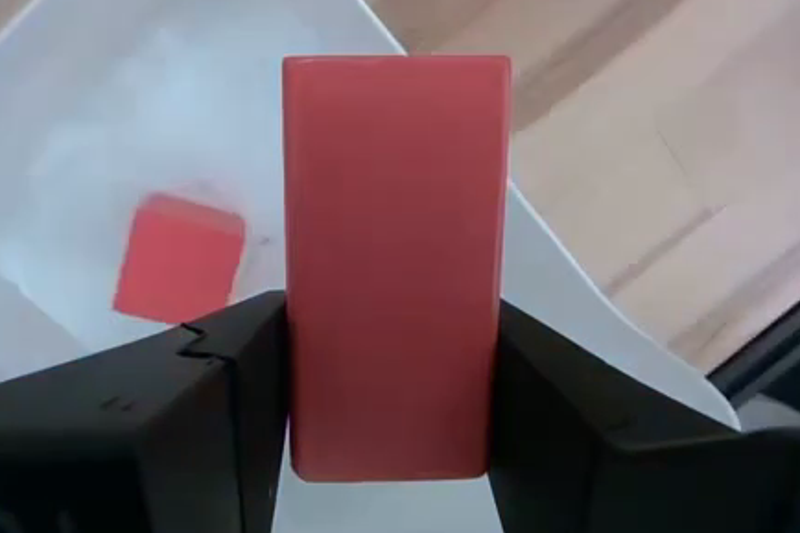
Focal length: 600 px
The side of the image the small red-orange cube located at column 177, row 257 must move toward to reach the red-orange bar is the right.
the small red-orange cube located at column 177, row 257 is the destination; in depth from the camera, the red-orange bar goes farther
